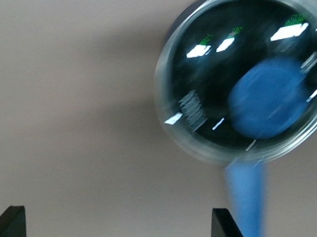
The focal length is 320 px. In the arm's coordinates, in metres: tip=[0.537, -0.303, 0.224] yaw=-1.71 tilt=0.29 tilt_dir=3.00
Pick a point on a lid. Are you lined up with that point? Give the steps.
Lid: pixel (219, 75)
Going straight down, the gripper lands at: (130, 76)
Gap right in the picture ≈ 0.080 m
Gap up in the picture ≈ 0.031 m
Picture right, in the arm's axes = (cos(yaw), sin(yaw)) = (cos(-1.71), sin(-1.71)) = (-0.139, -0.990)
Picture up, in the arm's axes = (-sin(yaw), cos(yaw)) = (0.990, -0.139)
Move = gap right × picture right + gap up × picture up = 0.080 × (-0.139, -0.990) + 0.031 × (0.990, -0.139) = (0.020, -0.084) m
Goal = tip + move = (0.537, -0.303) + (0.020, -0.084) = (0.557, -0.387) m
Length of the move = √(0.020² + (-0.084)²) = 0.086 m
Lined up (within 0.02 m)? 0.086 ≥ 0.02, so no
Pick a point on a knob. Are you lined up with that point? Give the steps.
Knob: pixel (270, 97)
Going straight down, the gripper lands at: (130, 76)
Gap right in the picture ≈ 0.117 m
Gap up in the picture ≈ 0.020 m (measured in the arm's xy plane; from this camera angle, the point appears below the landing spot)
Picture right, in the arm's axes = (cos(yaw), sin(yaw)) = (cos(-1.71), sin(-1.71)) = (-0.139, -0.990)
Picture up, in the arm's axes = (-sin(yaw), cos(yaw)) = (0.990, -0.139)
Move = gap right × picture right + gap up × picture up = 0.117 × (-0.139, -0.990) + 0.020 × (0.990, -0.139) = (0.004, -0.119) m
Goal = tip + move = (0.537, -0.303) + (0.004, -0.119) = (0.541, -0.422) m
Length of the move = √(0.004² + (-0.119)²) = 0.119 m
Lined up (within 0.02 m)? 0.119 ≥ 0.02, so no
